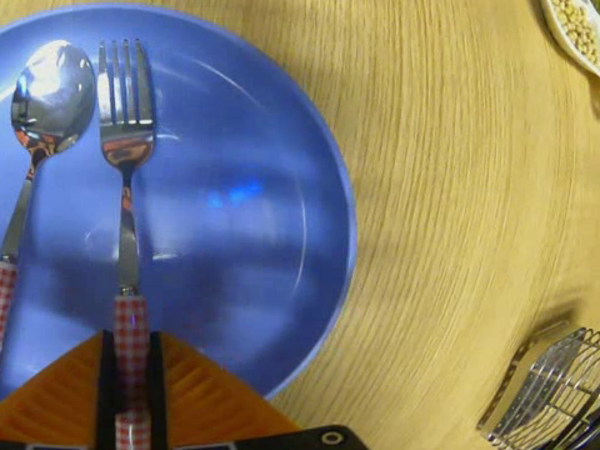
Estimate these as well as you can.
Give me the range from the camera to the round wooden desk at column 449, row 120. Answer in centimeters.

20.7 cm from the camera.

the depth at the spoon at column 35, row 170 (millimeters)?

I'd say 147 mm.

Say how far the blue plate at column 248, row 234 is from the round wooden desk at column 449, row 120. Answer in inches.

roughly 5.0 in

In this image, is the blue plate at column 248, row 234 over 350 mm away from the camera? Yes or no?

No.

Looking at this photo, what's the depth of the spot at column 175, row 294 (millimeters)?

Estimated at 171 mm.

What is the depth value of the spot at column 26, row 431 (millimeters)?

Maybe 67 mm.

